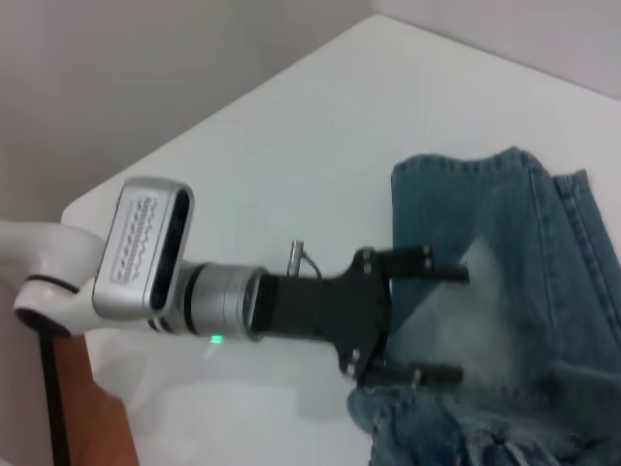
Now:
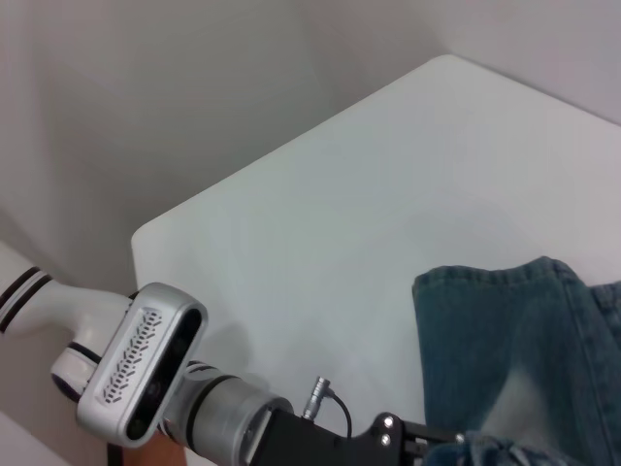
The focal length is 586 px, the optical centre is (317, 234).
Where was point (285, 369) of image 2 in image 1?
hidden
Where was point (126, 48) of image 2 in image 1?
[42, 22]
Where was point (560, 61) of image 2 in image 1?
[481, 15]
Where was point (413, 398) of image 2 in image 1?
hidden
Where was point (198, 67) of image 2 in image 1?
[120, 41]
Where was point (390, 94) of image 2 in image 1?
[320, 59]
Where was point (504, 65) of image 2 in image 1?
[428, 24]
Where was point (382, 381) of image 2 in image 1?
hidden
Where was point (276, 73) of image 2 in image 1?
[203, 45]
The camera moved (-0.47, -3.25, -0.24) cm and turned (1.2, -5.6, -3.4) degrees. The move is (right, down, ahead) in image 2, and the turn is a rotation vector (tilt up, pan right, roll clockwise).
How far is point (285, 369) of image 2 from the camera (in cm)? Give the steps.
Match in image 1: hidden, so can't triangulate
Estimated depth: about 60.1 cm
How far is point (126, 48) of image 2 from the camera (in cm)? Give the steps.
Match in image 1: (42, 22)
Lens distortion: small
With the camera's turn undone = (42, 22) rotated by (-1.2, 5.6, 3.4) degrees = (123, 30)
Disparity in y = 30 - 48 = -18 px
Pixels from centre = 30 - 234 = -204 px
Depth = (focal length * move down - pixels from centre * move ahead) / disparity = (586 * (-3.25) - (-204) * (-0.24)) / (-18) = (-1904.5 - 48.96) / (-18) = -1953.46 / (-18) = 108.5 cm
